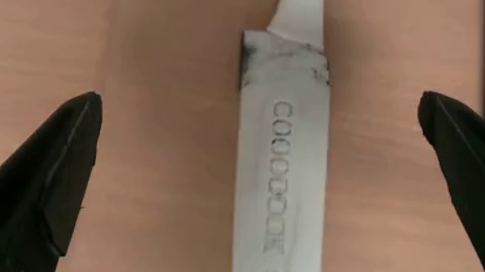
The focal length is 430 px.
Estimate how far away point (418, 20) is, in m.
0.208
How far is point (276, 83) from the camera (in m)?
0.182
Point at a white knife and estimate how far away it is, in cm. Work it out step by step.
Position in the image: (287, 92)
Endpoints: (241, 106), (329, 111)
Apparent size = √((329 - 241)² + (111 - 106)²) = 88 px
Physical size ≈ 3.7 cm
Distance = focal length × physical size / apparent size = 430 × 3.7 / 88 = 18.1 cm
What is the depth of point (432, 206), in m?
0.193
